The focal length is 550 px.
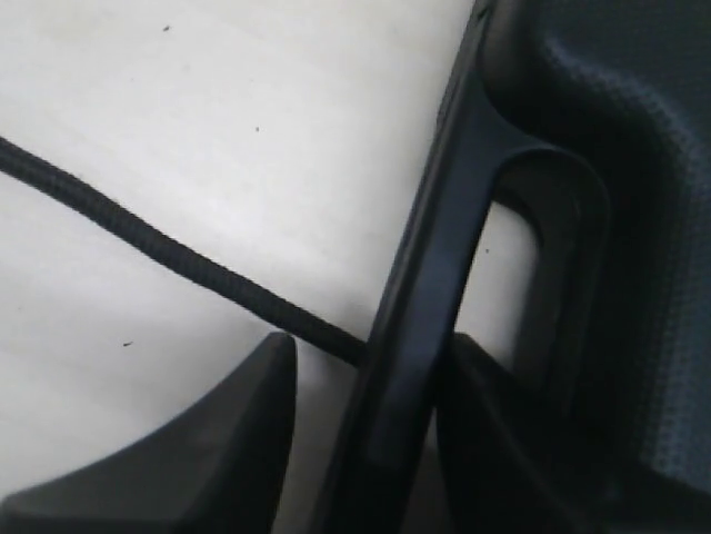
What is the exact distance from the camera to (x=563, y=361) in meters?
0.118

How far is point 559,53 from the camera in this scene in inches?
4.22

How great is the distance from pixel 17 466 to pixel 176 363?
0.042 m

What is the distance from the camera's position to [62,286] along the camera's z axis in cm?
13.8

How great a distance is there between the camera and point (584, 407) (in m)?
0.107

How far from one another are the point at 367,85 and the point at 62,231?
0.091 m

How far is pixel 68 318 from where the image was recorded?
137 mm

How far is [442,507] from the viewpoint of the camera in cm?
14.2

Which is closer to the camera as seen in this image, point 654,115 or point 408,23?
point 654,115

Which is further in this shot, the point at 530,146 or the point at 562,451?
the point at 530,146

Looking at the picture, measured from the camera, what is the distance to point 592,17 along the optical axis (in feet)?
0.357

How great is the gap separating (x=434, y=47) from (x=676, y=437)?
12.1cm

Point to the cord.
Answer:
(168, 250)

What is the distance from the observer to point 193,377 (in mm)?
139

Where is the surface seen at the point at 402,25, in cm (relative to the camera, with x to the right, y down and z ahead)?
(1.5, -6.6, 16.6)

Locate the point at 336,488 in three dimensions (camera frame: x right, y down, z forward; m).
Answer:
(-0.003, 0.046, 0.105)

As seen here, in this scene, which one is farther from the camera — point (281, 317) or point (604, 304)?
point (281, 317)

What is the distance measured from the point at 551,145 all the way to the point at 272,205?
72 millimetres
